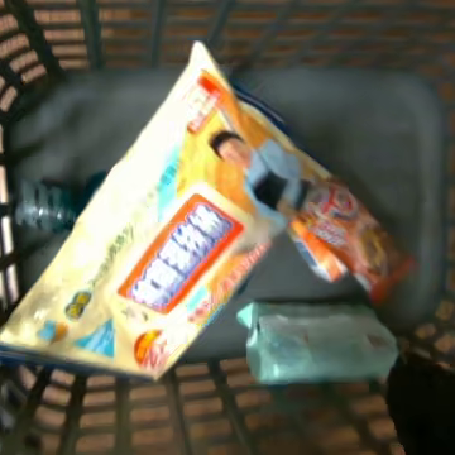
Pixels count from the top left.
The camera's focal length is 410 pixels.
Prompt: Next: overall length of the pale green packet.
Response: Approximately 11.2 centimeters

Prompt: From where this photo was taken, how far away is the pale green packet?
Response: Approximately 30.0 centimeters

